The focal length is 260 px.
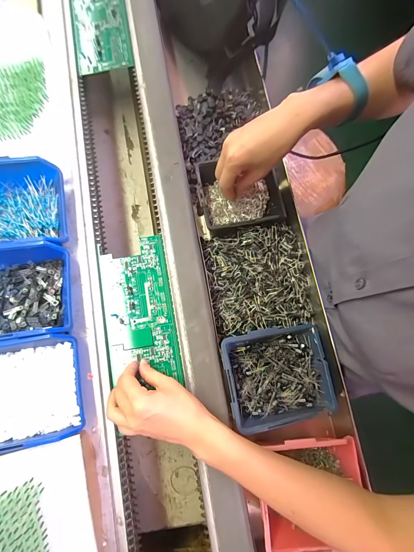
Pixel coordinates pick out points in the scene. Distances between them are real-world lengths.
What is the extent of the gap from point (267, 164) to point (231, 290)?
0.568 feet

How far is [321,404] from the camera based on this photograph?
0.340 meters

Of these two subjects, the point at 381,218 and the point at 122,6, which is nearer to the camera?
the point at 381,218

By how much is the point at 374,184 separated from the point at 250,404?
276 mm

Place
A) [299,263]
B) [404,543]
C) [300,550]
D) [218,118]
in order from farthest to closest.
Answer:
1. [218,118]
2. [299,263]
3. [300,550]
4. [404,543]

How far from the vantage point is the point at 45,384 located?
28.0cm

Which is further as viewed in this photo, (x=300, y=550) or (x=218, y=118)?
(x=218, y=118)

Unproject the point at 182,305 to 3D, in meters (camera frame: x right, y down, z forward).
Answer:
(-0.037, 0.046, 0.346)

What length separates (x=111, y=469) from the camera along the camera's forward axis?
0.277m

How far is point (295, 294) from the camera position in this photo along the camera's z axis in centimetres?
39.6

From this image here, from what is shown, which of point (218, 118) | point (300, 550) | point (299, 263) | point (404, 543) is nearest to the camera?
point (404, 543)

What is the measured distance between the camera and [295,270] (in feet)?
1.311

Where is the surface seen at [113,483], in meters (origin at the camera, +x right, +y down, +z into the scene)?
(-0.117, 0.260, 0.272)

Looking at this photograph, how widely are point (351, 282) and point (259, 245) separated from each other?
16.4 cm

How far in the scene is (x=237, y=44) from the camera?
1.767 feet

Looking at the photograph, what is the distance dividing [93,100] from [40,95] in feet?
0.599

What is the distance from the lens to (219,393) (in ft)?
1.006

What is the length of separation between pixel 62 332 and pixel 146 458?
0.255 m

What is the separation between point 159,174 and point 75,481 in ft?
1.351

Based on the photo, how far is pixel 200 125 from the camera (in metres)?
0.487

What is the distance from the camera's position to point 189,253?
364 mm

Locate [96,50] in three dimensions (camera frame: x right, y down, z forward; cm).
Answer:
(-19.3, -37.2, 48.9)

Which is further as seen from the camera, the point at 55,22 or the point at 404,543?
the point at 55,22
